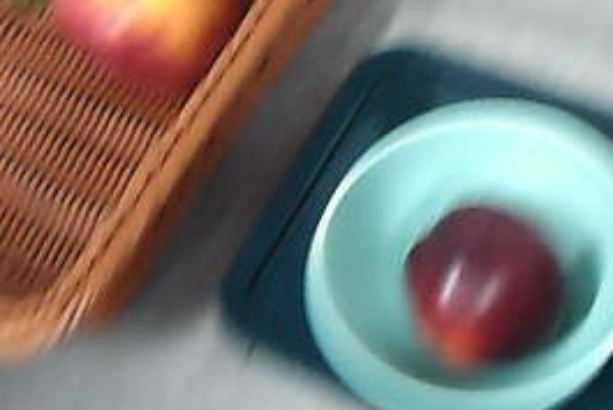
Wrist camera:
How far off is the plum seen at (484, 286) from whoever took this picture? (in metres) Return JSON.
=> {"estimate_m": 0.361}
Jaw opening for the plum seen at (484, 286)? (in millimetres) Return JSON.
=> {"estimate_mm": 55}
